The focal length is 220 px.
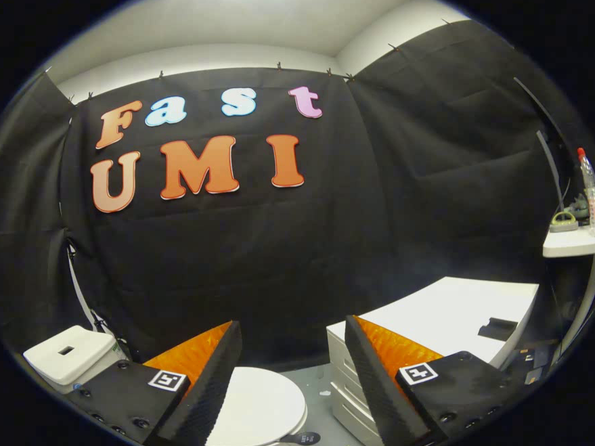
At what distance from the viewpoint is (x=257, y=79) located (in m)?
1.268

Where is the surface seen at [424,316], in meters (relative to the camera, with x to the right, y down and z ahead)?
(0.324, 0.265, 0.449)

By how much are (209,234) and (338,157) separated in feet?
3.023

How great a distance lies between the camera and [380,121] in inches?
52.25

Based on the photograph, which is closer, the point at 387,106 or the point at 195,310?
the point at 195,310

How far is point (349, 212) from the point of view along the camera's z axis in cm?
129.1

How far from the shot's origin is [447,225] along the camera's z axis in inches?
38.67

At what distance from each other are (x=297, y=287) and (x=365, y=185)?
82.4cm

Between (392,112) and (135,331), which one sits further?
(392,112)

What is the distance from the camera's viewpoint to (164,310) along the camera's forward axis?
1.003 metres

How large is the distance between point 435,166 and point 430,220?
350mm

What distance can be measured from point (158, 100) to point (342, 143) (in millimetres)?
1286

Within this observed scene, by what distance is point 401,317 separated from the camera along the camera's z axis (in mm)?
475

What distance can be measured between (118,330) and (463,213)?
222.3 cm

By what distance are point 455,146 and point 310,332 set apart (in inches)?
58.95

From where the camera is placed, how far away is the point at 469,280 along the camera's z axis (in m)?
0.597

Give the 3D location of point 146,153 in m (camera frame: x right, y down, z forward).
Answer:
(-0.829, -0.459, 0.967)

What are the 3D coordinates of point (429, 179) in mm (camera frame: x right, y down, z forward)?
(737, -291, 1065)

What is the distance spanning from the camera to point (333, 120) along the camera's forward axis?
137.9cm

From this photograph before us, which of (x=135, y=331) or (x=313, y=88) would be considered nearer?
(x=135, y=331)

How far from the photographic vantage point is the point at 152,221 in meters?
0.979
